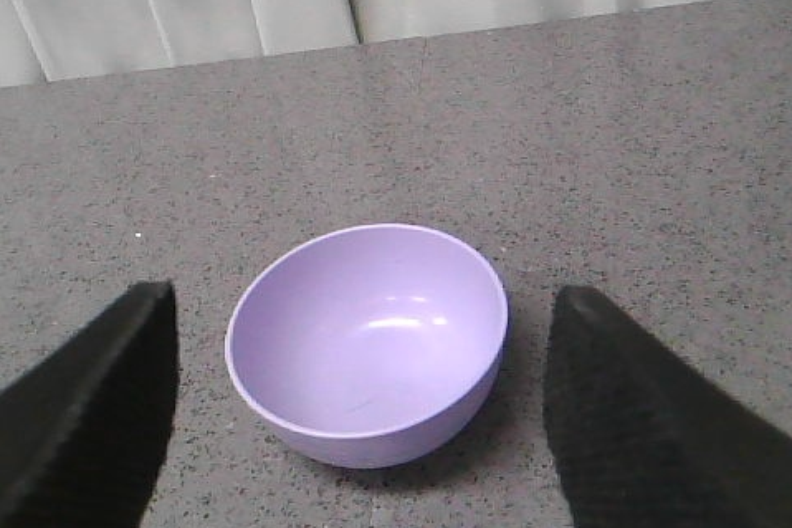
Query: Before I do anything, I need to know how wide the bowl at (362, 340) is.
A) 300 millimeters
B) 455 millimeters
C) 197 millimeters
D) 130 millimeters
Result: D)
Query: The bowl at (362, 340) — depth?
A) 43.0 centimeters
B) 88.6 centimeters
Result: A)
